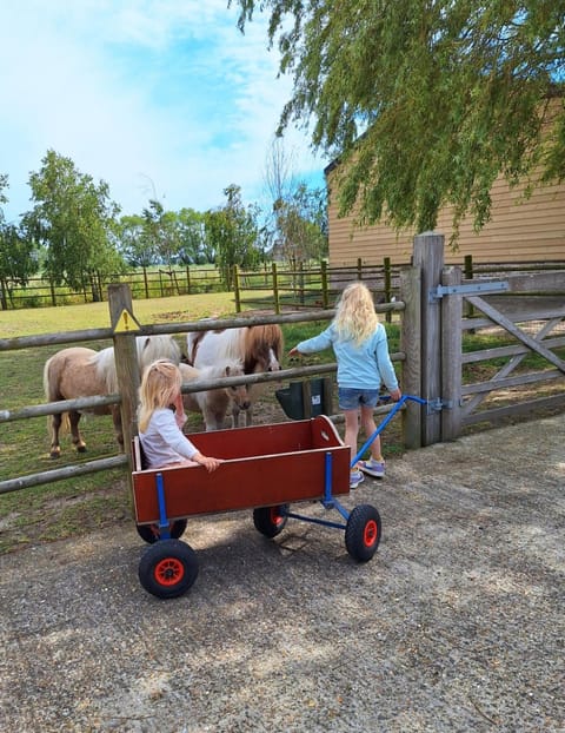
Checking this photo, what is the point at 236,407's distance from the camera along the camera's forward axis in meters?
4.94

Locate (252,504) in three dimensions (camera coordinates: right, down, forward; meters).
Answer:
(-0.15, 0.68, 2.72)

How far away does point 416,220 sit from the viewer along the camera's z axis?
8.98 metres

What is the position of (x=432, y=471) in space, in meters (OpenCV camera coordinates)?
(1.13, 0.79, 4.18)

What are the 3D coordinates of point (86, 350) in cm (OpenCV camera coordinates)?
(-192, -16, 546)

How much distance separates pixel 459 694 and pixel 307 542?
1295 mm

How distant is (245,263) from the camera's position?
31469mm

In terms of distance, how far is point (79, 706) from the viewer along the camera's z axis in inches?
78.6

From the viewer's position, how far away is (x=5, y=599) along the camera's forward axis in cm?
273

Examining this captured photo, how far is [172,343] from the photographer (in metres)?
4.93

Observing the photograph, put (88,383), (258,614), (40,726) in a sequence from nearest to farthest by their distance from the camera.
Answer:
(40,726), (258,614), (88,383)

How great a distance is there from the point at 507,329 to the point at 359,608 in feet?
10.6

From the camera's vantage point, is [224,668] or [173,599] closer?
[224,668]

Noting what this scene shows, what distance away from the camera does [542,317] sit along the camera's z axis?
5.48 meters

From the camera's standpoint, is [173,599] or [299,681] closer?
[299,681]

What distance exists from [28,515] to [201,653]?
2163 mm

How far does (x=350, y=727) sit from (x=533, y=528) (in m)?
1.86

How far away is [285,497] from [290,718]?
1026mm

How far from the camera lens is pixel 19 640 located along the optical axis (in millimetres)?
2402

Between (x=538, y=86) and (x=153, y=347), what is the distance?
5.96 m

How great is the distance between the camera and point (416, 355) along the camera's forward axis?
4562 millimetres

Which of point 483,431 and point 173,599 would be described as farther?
point 483,431

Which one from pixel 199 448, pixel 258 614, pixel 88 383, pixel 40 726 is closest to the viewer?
pixel 40 726
